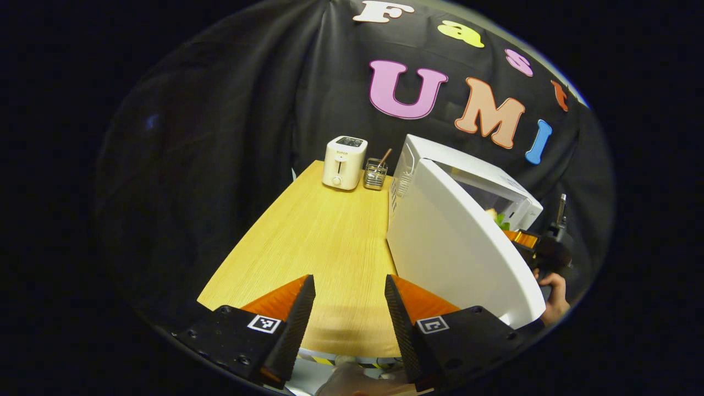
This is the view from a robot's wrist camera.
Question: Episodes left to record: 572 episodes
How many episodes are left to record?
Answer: There are 572 episodes left to record.

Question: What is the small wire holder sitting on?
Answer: The wooden table

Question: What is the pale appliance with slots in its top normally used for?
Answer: Toasting bread

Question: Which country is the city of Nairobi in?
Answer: Nairobi is in Kenya.

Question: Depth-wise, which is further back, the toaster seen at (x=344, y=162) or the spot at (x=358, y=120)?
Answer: spot at (x=358, y=120)

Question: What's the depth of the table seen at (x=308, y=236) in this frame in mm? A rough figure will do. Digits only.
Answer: 400

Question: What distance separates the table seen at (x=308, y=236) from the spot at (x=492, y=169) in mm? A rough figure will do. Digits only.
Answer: 567

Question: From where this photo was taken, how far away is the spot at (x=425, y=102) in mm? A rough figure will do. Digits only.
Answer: 574

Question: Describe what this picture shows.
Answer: A two-jawed gripper points at a wooden table with a toaster, a small wire holder and an open white microwave, in front of a black curtain with colourful letters.

